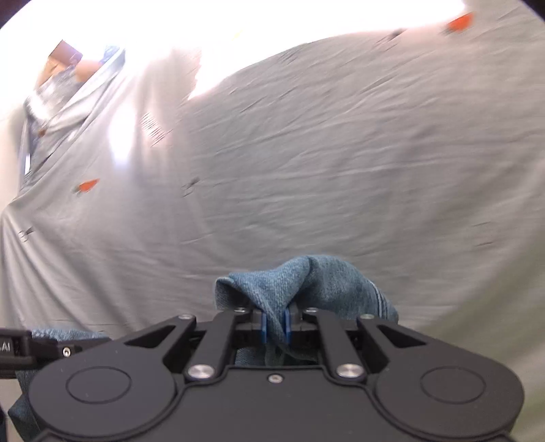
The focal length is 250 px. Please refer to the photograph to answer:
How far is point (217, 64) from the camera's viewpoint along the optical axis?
1.539ft

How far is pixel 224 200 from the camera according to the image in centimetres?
47.9

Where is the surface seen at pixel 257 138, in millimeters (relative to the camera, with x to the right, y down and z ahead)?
(-38, -176, 443)

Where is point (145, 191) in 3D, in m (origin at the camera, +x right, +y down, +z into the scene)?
(-0.296, -0.096, 0.504)

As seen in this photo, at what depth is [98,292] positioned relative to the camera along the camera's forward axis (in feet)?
1.50

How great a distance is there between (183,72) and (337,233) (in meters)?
0.53

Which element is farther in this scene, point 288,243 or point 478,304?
point 288,243

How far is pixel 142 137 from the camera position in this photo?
499mm

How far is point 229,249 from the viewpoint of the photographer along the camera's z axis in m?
0.47

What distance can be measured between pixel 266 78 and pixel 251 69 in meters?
0.05

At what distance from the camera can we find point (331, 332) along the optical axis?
77mm

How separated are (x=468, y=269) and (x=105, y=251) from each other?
676 millimetres

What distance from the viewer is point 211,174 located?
493 millimetres

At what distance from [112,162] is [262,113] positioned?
14.33 inches

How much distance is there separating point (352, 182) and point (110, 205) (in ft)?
1.65

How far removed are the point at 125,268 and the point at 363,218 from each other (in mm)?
495

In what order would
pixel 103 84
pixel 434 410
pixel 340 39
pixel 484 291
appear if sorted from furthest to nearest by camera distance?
1. pixel 103 84
2. pixel 340 39
3. pixel 484 291
4. pixel 434 410

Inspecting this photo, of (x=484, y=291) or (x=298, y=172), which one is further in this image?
(x=298, y=172)

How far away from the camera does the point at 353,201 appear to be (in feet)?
1.22

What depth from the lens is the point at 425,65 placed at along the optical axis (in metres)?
0.27

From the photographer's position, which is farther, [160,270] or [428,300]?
[160,270]

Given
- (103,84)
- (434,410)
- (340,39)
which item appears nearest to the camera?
(434,410)

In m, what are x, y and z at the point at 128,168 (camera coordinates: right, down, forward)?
(-0.341, -0.151, 0.493)
